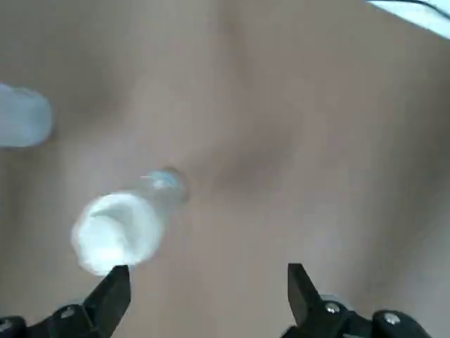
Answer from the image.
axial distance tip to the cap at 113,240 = 8.4 cm
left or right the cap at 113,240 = Left
